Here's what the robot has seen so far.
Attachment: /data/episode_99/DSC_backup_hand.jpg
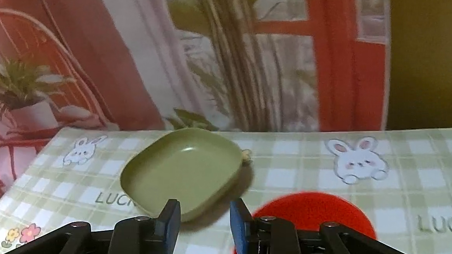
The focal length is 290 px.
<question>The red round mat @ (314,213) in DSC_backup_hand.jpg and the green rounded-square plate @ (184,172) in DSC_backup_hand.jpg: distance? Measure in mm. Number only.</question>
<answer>196</answer>
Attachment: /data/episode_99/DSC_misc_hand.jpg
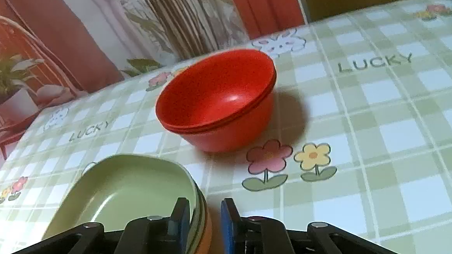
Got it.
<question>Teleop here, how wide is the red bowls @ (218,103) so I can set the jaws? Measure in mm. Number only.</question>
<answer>103</answer>
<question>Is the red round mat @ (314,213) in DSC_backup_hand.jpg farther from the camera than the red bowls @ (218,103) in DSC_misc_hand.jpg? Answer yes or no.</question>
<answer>No</answer>
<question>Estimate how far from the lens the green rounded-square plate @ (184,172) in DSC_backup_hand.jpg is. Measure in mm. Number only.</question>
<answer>392</answer>
